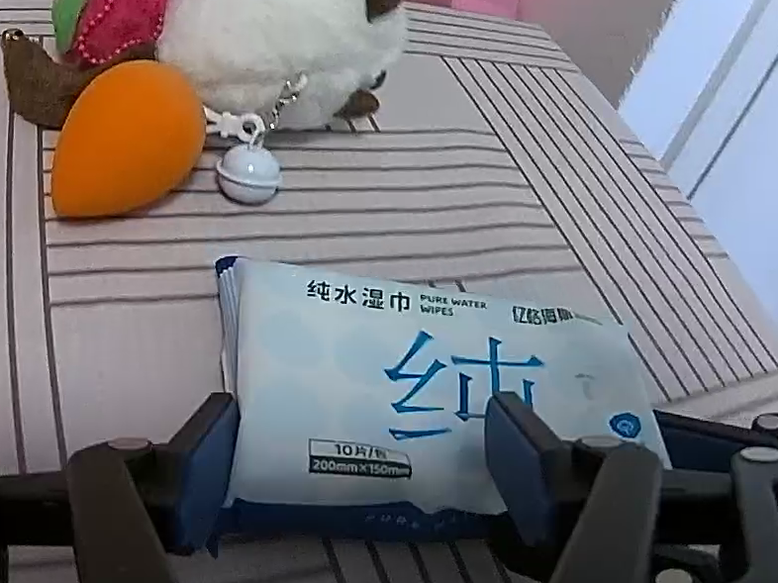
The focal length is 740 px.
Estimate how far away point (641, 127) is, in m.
0.61
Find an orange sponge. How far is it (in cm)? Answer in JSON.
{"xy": [128, 143], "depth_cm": 20.1}
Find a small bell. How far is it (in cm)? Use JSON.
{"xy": [248, 172], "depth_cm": 22.4}
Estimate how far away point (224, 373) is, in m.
0.18
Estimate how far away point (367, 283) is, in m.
0.19
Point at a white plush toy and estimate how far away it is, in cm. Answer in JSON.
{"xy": [286, 24], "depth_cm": 22.0}
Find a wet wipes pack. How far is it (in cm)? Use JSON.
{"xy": [430, 390], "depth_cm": 17.0}
